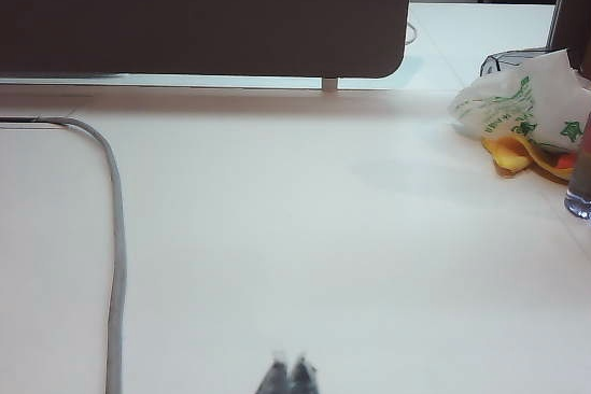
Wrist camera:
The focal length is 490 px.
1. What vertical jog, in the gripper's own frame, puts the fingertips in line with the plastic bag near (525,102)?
It's 9.7 centimetres down.
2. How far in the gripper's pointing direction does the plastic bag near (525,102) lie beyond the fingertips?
Estimated 37.5 centimetres.
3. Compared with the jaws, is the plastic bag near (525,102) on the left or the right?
right
